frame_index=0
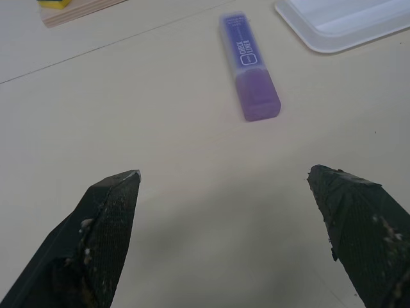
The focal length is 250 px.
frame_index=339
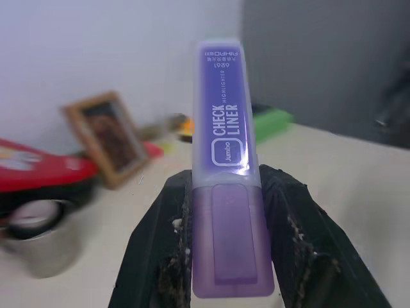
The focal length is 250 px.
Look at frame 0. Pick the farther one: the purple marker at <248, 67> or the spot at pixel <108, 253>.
the purple marker at <248, 67>
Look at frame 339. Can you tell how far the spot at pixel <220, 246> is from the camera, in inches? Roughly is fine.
approximately 3 inches
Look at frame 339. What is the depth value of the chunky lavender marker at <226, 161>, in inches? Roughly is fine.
approximately 4 inches
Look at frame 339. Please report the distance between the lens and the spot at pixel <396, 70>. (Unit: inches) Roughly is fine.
approximately 33 inches
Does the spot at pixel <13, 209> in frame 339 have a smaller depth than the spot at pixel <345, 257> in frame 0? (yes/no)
no
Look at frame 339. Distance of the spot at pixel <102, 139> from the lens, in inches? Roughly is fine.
approximately 21 inches
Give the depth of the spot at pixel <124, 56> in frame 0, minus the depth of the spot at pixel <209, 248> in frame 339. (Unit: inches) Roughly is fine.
7 inches
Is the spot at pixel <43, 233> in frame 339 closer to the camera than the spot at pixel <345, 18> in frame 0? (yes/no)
no
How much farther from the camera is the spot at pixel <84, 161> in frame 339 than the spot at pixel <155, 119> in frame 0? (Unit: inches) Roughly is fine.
12 inches
